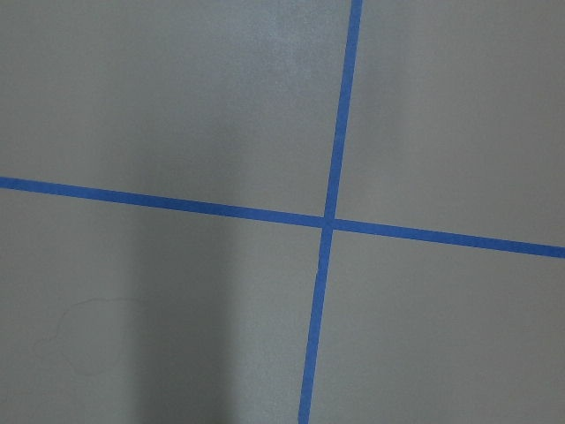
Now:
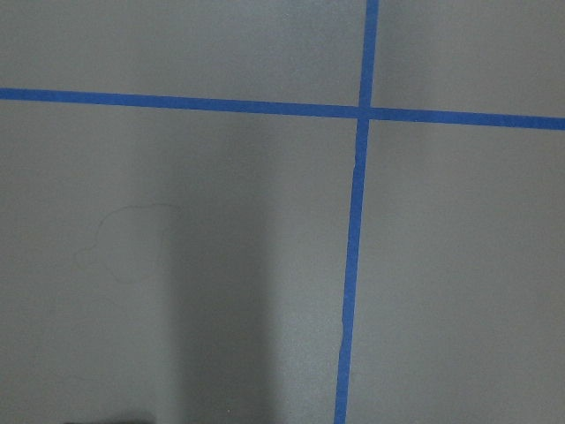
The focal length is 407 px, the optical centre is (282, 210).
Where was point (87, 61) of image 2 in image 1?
[63, 154]
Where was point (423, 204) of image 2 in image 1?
[378, 311]
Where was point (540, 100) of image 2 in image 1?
[486, 222]
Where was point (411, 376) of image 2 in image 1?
out of view
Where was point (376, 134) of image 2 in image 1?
[338, 244]
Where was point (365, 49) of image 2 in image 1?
[332, 164]
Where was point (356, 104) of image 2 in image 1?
[321, 215]
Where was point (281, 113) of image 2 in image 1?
[250, 218]
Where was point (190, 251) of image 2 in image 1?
[152, 346]
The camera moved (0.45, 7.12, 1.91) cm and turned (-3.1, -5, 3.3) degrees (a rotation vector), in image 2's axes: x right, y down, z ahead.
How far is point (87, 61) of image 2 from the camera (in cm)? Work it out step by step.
Same point in image 1: (63, 154)
Lens distortion: small
Corrected for the turn = (63, 154) rotated by (3.1, 5, -3.3) degrees = (102, 146)
Shift in y = 146 - 61 = 85 px
Pixels from centre = 146 - 210 = -64 px
Depth = (focal length · move down - pixels from centre · move ahead) / shift = (407 · 7.12 - (-64) · 1.91) / 85 = (2897.84 - (-122.24)) / 85 = 3020.08 / 85 = 35.5 cm
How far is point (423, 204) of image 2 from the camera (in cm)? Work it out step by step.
Same point in image 1: (378, 311)
Lens distortion: small
Corrected for the turn = (378, 311) rotated by (3.1, 5, -3.3) degrees = (420, 283)
Shift in y = 283 - 204 = 79 px
Pixels from centre = 283 - 210 = 73 px
Depth = (focal length · move down - pixels from centre · move ahead) / shift = (407 · 7.12 - 73 · 1.91) / 79 = (2897.84 - 139.43) / 79 = 2758.41 / 79 = 34.9 cm
